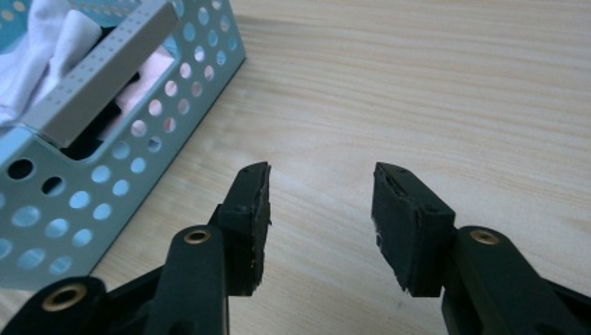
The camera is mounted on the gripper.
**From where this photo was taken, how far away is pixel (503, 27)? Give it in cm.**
I'd say 20.5cm.

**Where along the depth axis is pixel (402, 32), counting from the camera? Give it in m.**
Approximately 0.221m.

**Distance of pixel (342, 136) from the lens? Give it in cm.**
About 18.5cm from the camera.

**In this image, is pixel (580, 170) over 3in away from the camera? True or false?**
true

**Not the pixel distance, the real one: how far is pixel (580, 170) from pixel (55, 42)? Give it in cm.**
It comes to 32.0cm.

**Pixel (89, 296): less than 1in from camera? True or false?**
false

